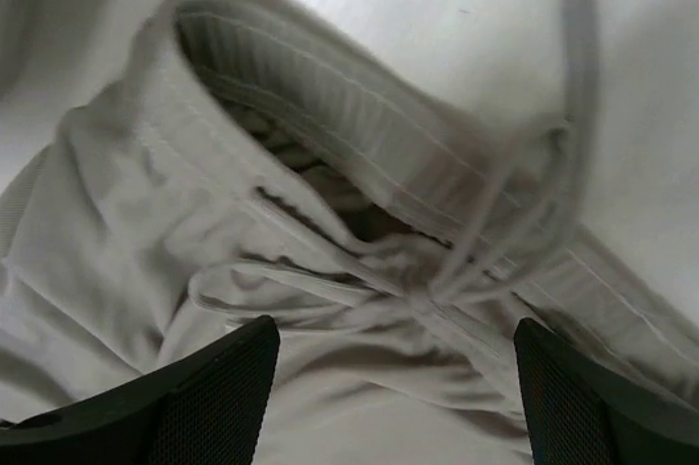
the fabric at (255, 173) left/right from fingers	left: 46 mm
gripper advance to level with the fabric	48 mm
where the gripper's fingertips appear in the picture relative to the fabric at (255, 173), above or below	below
